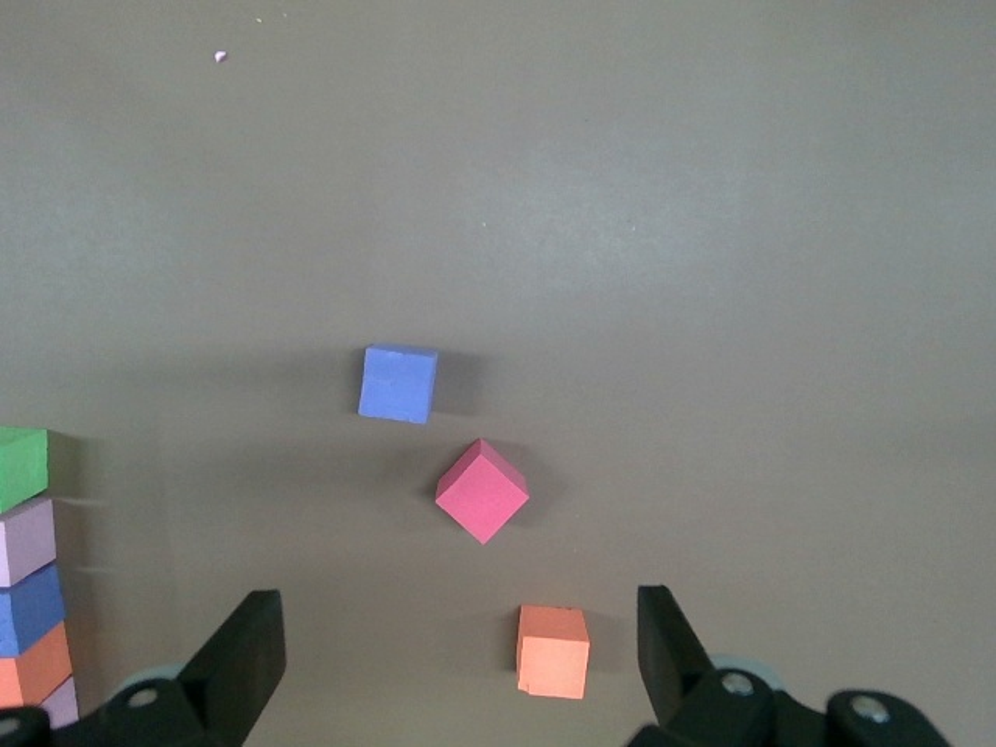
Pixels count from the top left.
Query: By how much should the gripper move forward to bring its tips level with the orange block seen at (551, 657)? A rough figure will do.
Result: Around 363mm to go.
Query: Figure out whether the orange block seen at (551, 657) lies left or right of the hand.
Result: Looks like right.
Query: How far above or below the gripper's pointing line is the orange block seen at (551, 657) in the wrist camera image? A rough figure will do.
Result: Roughly 244mm down.
